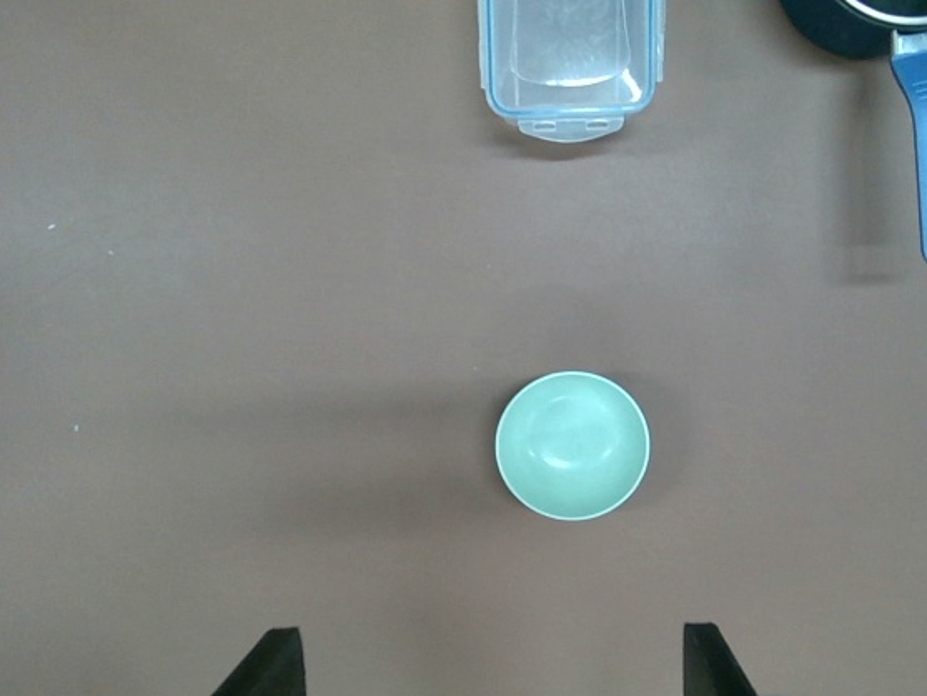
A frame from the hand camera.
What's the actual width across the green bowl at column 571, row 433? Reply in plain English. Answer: The green bowl at column 571, row 433 is roughly 13.8 cm across.
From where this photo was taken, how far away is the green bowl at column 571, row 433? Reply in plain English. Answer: In camera coordinates, the green bowl at column 571, row 433 has a depth of 60.7 cm.
